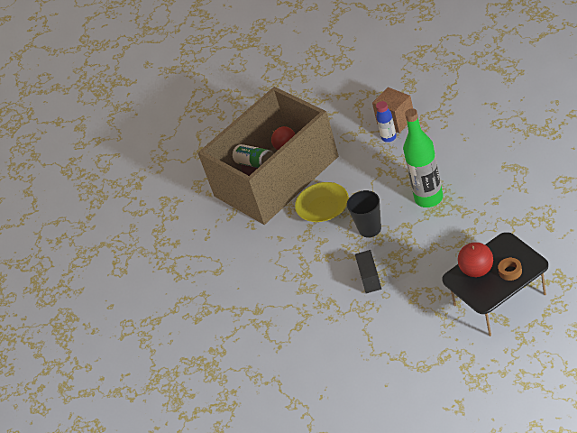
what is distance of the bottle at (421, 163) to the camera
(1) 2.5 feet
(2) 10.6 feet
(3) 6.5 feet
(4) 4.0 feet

2

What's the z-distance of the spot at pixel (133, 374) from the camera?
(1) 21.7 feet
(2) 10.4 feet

2

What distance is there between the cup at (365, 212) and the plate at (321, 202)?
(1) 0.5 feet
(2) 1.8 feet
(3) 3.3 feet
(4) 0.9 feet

1

